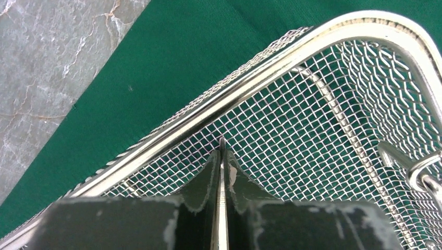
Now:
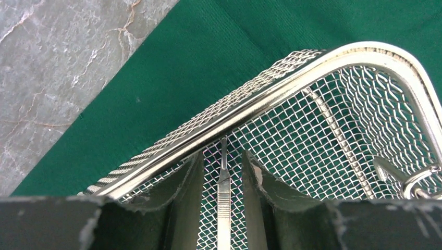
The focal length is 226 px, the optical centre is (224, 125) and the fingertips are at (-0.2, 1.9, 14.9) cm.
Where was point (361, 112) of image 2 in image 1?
[365, 94]
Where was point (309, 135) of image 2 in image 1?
[310, 120]
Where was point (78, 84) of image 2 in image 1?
[69, 74]
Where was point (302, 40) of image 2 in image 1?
[300, 17]
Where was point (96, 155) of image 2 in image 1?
[93, 147]
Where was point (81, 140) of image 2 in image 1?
[77, 132]
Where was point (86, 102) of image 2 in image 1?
[78, 92]
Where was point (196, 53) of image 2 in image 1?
[188, 37]
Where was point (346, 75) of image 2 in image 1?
[348, 54]
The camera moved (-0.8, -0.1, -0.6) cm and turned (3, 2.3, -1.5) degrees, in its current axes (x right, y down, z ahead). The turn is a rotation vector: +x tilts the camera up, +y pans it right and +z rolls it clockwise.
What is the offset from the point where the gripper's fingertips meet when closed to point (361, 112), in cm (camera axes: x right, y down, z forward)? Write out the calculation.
In image 1: (365, 94)
Lens distortion: small
Corrected for the turn = (365, 94) rotated by (-3, -2.3, 1.5) degrees = (353, 110)
Parallax in x = 353 - 361 = -8 px, too small to triangulate
Estimated depth ≈ 13.6 cm
Right of the camera = (x - centre x) × depth / focal length = (361 - 224) × 13.6 / 226 = 8.2 cm
Down from the camera = (y - centre y) × depth / focal length = (112 - 125) × 13.6 / 226 = -0.8 cm
From the fingertips = (right, down, depth) - fingertips = (8.2, -0.8, 13.6) - (-0.2, 1.9, 14.9) = (8.4, -2.7, -1.3) cm
Between the fingers? no
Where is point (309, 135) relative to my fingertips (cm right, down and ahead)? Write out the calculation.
In image 1: (310, 120)
Lens distortion: small
Corrected for the turn = (310, 120) rotated by (-3, -2.3, 1.5) degrees = (300, 134)
Parallax in x = 300 - 309 = -9 px, too small to triangulate
Estimated depth ≈ 15.2 cm
Right of the camera = (x - centre x) × depth / focal length = (309 - 224) × 15.2 / 226 = 5.7 cm
Down from the camera = (y - centre y) × depth / focal length = (135 - 125) × 15.2 / 226 = 0.7 cm
From the fingertips = (right, down, depth) - fingertips = (5.7, 0.7, 15.2) - (-0.2, 1.9, 14.9) = (5.9, -1.2, 0.3) cm
Between the fingers? no
